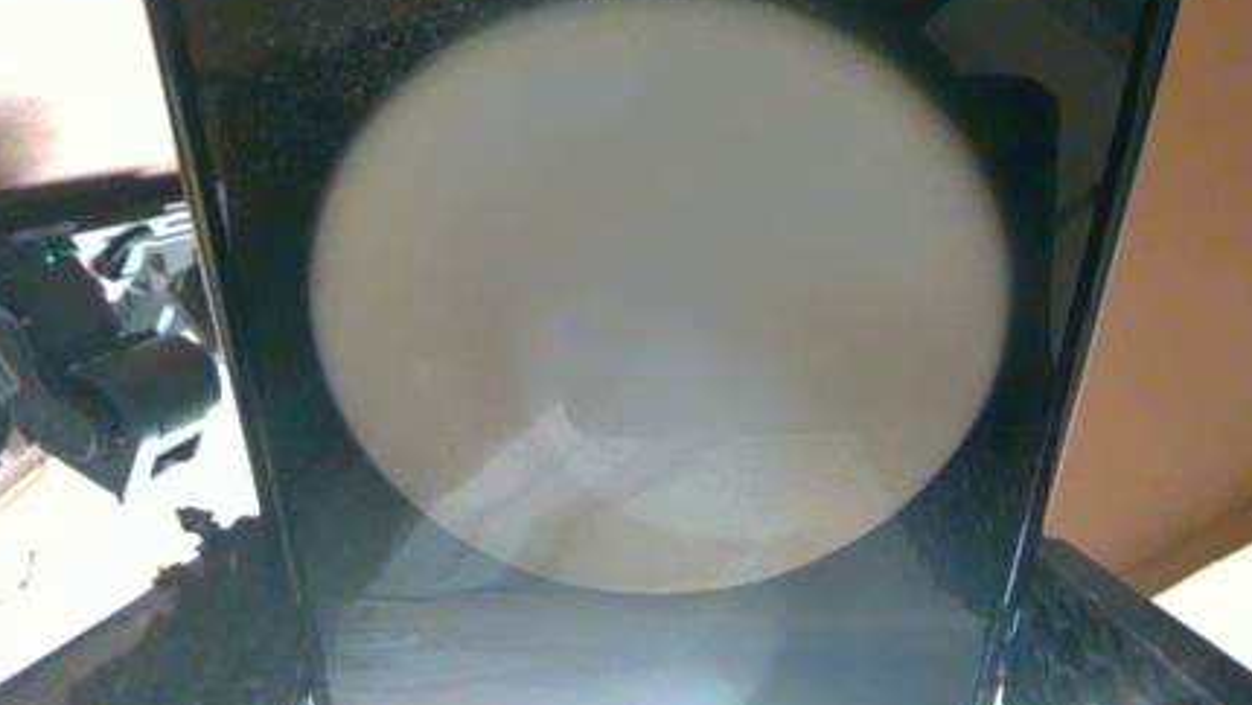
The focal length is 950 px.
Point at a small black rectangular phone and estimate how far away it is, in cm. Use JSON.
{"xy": [659, 10], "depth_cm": 6.8}
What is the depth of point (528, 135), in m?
0.07
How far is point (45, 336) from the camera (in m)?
0.52
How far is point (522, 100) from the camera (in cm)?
7.1
